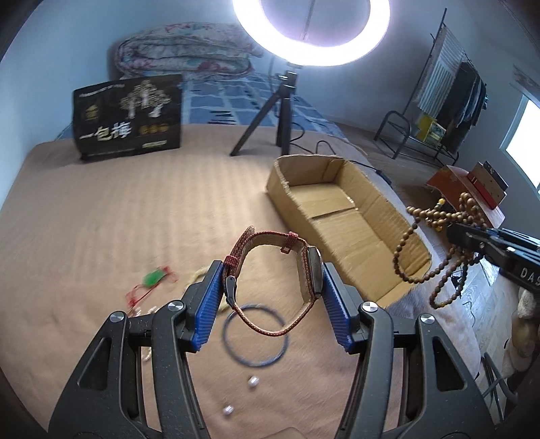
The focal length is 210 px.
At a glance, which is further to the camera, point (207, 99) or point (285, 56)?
point (207, 99)

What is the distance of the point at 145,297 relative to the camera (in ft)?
0.62

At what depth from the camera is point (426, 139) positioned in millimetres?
1596

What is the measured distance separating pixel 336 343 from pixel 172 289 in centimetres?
20.0

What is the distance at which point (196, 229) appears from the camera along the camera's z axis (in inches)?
10.58

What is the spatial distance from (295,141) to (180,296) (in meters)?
0.45

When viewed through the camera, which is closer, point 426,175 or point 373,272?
point 373,272

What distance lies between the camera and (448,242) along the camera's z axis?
0.97m

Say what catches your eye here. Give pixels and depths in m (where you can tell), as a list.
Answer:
- black printed bag (128, 118): 0.293 m
- dark bangle (255, 334)
- beads (435, 250)
- red-strapped wristwatch (305, 267): 0.109 m
- box (375, 203): 0.340 m

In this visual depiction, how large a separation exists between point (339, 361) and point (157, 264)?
0.806 feet

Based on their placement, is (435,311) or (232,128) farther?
(232,128)

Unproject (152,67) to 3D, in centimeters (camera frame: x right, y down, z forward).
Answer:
(-56.6, -69.3, 68.7)

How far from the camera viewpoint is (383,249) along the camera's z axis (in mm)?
313

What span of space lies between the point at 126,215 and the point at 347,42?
0.45 m

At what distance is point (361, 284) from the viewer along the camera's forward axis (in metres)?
0.26

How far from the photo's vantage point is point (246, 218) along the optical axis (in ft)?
1.00

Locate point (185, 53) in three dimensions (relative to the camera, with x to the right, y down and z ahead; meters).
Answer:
(-0.409, -0.762, 0.711)

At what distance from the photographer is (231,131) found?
0.47 meters
